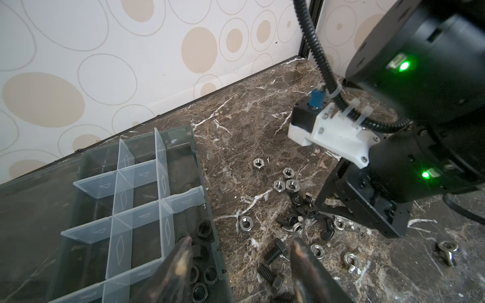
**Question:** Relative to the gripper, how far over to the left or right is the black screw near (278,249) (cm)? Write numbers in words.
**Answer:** right five centimetres

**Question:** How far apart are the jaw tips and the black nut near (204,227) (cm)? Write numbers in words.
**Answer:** nineteen centimetres

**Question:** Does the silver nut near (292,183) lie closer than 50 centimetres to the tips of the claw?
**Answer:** yes

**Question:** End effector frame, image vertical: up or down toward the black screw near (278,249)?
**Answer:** down

